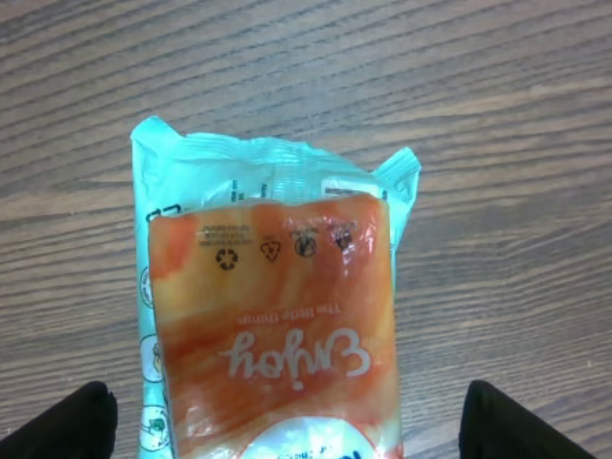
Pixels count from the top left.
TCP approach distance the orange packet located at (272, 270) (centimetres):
1.2
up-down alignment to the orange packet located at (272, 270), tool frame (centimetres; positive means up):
2.7
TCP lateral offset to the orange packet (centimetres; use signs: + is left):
0.1
